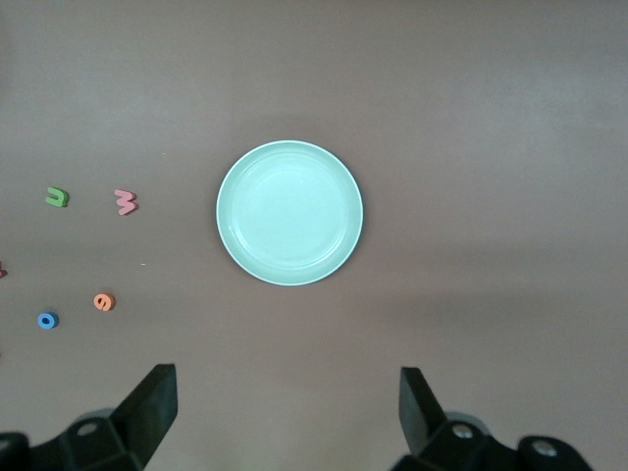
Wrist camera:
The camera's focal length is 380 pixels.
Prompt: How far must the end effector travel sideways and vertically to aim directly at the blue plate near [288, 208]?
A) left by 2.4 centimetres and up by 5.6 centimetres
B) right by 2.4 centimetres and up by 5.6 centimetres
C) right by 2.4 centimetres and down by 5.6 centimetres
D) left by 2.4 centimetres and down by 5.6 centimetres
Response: A) left by 2.4 centimetres and up by 5.6 centimetres

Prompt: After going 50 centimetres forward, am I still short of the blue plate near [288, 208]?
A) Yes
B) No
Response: B) No

